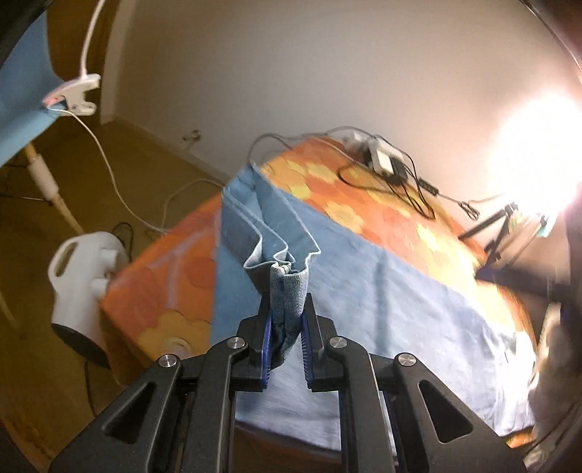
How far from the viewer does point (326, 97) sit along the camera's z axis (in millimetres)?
497

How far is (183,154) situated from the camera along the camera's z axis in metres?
0.757

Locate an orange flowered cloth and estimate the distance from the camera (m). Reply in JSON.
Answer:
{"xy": [363, 204], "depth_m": 0.349}

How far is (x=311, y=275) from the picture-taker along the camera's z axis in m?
0.206

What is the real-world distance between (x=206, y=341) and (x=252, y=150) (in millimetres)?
637

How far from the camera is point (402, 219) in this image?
1.204 feet

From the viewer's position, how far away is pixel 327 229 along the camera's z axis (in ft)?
0.845

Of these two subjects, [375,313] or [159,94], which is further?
[159,94]

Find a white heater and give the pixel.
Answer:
(83, 283)

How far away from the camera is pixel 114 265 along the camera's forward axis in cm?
25.9

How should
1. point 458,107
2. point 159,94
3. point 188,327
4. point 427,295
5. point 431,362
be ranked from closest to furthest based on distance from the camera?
point 188,327 → point 431,362 → point 427,295 → point 458,107 → point 159,94

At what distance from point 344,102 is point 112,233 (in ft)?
2.344

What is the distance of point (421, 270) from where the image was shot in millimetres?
284

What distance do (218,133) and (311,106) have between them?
0.321 meters

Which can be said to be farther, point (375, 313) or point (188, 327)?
point (375, 313)

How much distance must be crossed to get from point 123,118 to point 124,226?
690 mm

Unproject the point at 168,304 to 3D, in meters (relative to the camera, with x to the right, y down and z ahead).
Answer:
(-0.083, 0.045, 0.138)

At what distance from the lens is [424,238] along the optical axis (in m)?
0.355

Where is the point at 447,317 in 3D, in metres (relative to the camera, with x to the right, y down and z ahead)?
(0.216, 0.104, 0.235)
